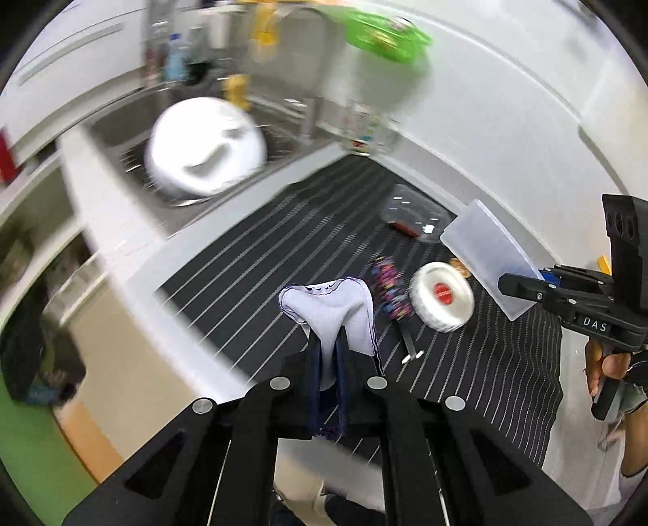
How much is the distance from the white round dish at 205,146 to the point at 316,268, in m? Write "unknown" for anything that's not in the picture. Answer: ~0.276 meters.
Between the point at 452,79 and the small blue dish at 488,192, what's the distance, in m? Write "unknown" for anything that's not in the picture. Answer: unknown
